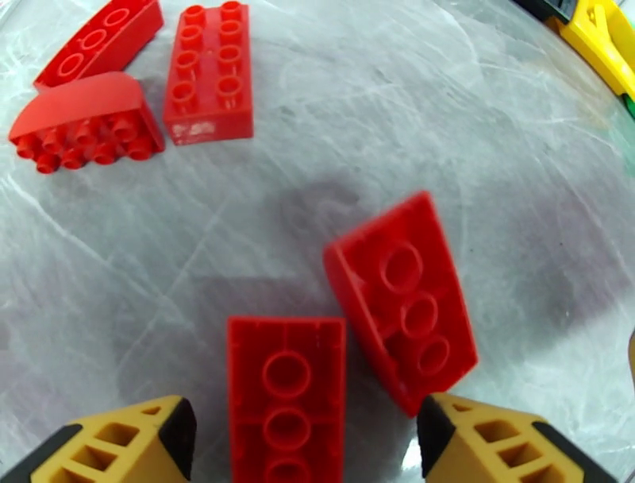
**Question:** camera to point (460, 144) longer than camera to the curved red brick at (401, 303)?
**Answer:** Yes.

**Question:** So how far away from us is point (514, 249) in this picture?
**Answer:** The camera is 127mm from point (514, 249).

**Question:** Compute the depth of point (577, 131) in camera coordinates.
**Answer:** Roughly 156mm from the viewpoint.

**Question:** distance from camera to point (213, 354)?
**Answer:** Close to 104mm.

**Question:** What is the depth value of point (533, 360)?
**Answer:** Around 118mm.

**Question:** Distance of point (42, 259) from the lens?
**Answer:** Somewhere near 100mm.

